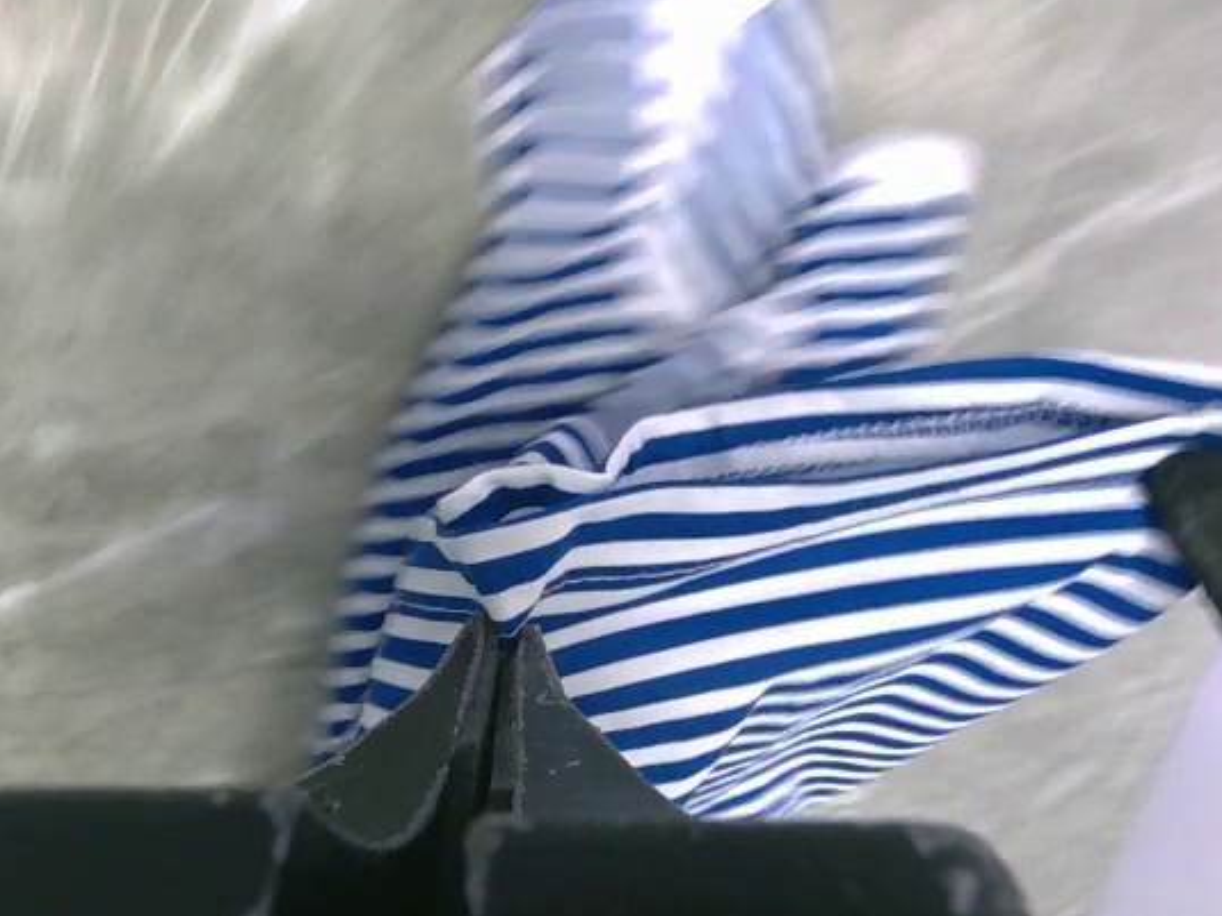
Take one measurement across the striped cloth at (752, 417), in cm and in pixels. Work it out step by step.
Real size ≈ 15.5 cm
Edge pixels: (441, 334), (1153, 526)
Apparent size = √((1153 - 441)² + (526 - 334)²) = 737 px
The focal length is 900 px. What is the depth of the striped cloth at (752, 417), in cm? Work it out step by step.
Distance = focal length · real size / apparent size = 900 · 15.5 / 737 = 18.9 cm
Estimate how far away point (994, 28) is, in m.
0.277
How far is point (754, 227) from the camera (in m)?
0.241
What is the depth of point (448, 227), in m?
0.204
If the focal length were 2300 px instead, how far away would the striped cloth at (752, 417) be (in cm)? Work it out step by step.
Distance = focal length · real size / apparent size = 2300 · 15.5 / 737 = 48.4 cm
